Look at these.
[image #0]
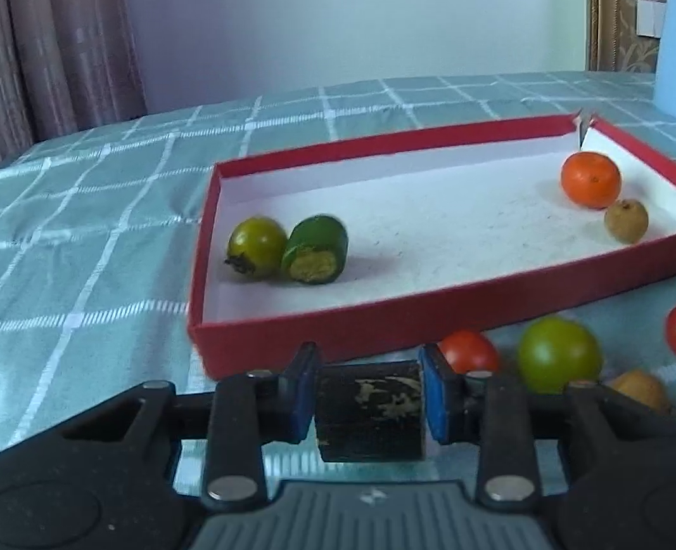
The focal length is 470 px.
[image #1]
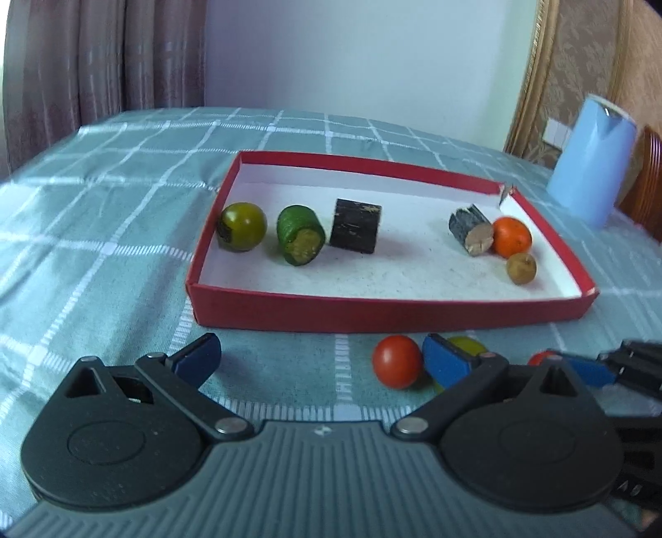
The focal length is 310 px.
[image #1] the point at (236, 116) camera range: 51.4 centimeters
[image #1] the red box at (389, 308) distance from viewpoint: 16.1 centimeters
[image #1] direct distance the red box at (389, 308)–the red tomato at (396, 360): 3.0 centimeters
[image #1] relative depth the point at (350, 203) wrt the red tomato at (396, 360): 7.8 centimeters
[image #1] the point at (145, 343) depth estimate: 14.7 centimeters
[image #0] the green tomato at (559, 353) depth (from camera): 16.3 centimeters
